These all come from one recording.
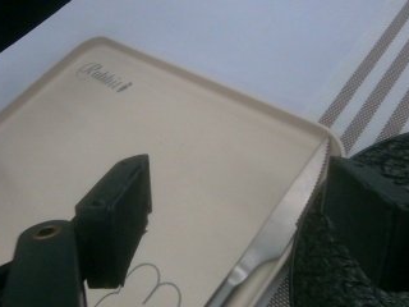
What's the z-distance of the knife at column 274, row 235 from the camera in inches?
7.4
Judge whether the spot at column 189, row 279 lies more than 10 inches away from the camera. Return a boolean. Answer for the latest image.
False
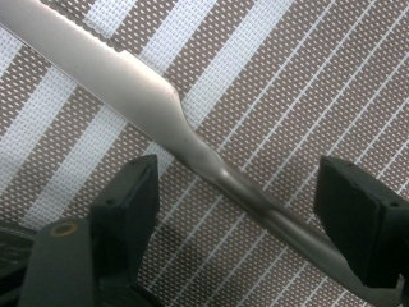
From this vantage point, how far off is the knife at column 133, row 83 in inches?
4.2
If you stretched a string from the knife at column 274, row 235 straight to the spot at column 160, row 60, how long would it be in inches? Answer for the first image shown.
9.2
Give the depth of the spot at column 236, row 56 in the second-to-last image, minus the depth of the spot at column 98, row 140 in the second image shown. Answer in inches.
7.7
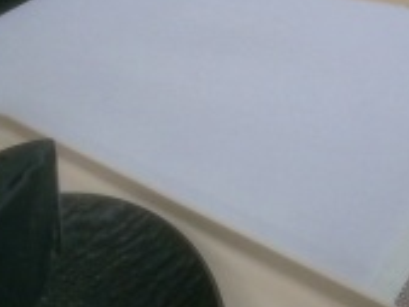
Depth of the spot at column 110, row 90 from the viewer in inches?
17.0
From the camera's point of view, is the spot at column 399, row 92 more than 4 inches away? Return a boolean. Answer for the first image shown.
True
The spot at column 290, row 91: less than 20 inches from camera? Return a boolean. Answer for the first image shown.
True
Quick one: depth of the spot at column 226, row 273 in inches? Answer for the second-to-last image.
4.9
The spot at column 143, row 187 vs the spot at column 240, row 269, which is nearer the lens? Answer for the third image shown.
spot at column 240, row 269
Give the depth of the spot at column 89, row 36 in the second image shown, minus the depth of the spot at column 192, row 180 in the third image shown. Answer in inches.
-9.3
